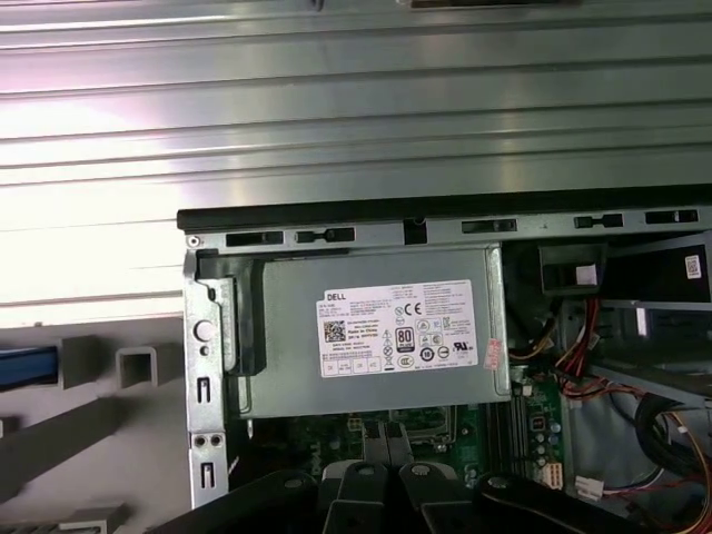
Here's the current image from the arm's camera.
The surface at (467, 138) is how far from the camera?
38.7cm.
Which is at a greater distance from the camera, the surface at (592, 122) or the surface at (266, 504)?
The surface at (592, 122).
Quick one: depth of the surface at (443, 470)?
11.6cm.
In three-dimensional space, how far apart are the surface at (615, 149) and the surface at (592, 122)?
3.2cm.
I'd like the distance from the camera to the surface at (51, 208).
37.4cm.
